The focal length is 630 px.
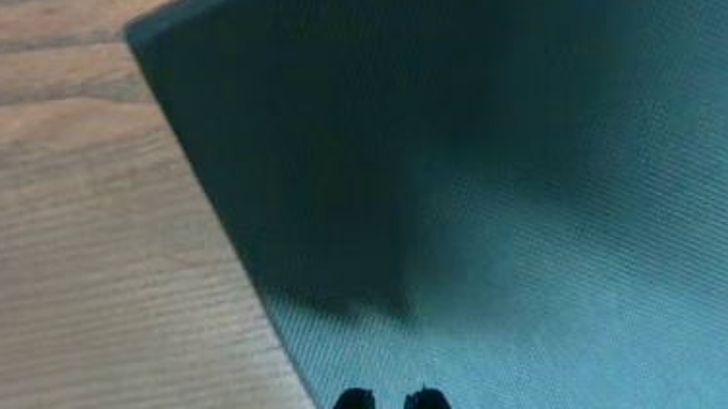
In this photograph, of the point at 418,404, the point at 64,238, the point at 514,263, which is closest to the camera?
the point at 418,404

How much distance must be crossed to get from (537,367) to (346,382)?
1.39 inches

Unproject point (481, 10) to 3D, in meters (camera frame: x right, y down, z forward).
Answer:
(0.018, -0.030, 0.096)

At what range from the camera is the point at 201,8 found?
0.325 ft

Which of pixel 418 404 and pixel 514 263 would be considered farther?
pixel 514 263

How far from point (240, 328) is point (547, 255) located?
4.98 inches

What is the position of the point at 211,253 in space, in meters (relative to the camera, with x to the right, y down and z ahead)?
(-0.048, 0.016, 0.201)

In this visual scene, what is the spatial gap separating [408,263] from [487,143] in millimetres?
25

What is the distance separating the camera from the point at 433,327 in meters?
0.112

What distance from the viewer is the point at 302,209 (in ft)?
0.350

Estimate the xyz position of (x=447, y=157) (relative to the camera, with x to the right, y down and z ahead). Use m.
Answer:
(0.014, -0.008, 0.103)

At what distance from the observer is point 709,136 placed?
10.0 centimetres

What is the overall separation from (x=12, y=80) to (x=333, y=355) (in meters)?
0.141

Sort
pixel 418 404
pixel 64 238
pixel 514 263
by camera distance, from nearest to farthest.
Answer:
1. pixel 418 404
2. pixel 514 263
3. pixel 64 238

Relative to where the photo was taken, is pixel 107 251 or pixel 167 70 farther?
pixel 107 251

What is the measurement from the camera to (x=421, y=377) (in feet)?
0.378

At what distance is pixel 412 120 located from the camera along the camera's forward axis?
3.98 inches

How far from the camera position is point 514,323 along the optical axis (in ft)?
0.366

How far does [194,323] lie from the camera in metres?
0.208

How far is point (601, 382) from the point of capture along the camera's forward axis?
0.376ft

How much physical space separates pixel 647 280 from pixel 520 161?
0.107ft

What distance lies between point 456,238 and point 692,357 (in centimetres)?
5.0

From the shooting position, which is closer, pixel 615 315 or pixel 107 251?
pixel 615 315
